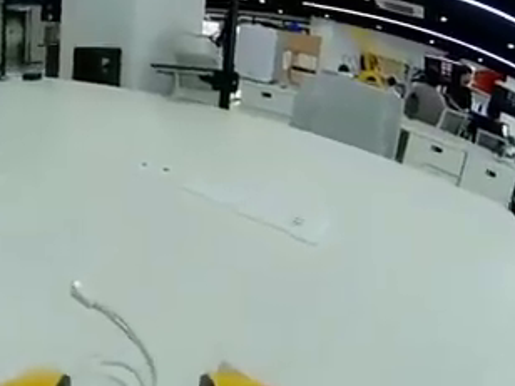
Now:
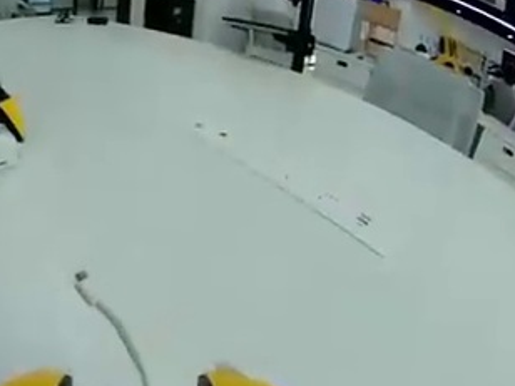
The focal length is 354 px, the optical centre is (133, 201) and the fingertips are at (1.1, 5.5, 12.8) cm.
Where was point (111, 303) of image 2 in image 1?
[107, 303]
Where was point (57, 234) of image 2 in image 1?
[33, 262]
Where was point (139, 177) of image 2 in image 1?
[95, 210]
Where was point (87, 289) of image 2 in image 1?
[83, 294]
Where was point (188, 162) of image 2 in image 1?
[136, 195]
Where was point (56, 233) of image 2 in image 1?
[32, 260]
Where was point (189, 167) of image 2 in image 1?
[139, 198]
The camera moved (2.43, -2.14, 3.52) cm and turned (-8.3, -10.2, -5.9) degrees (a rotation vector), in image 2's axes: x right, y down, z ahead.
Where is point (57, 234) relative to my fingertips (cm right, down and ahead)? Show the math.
In image 1: (33, 262)
Lens distortion: too large to triangulate
Estimated depth ≈ 25.5 cm
Right of the camera ≈ -5.6 cm
Down from the camera ≈ 2.5 cm
Offset = (right, down, depth) − fingertips = (-5.6, 2.5, 25.5) − (1.1, 5.5, 12.8) = (-6.7, -3.0, 12.7) cm
Would the fingertips close on that exact spot? no
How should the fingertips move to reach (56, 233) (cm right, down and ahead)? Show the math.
In image 1: (32, 260)
Lens distortion: small
Without the rotation = (32, 260) rotated by (8.3, 10.2, 5.9) degrees = (96, 200)
Shift in x = 96 − 56 = 40 px
Pixels from centre = 96 − 133 = -37 px
Depth = (focal length × move right − pixels from centre × move ahead) ÷ shift = (354 × 2.43 − (-37) × 3.52) ÷ 40 = (860.22 − (-130.24)) ÷ 40 = 990.46 ÷ 40 = 24.8 cm
Right of the camera ≈ -5.6 cm
Down from the camera ≈ 2.3 cm
Offset = (right, down, depth) − fingertips = (-5.6, 2.3, 24.8) − (1.1, 5.5, 12.8) = (-6.7, -3.2, 12.0) cm
Would the fingertips close on that exact spot? no
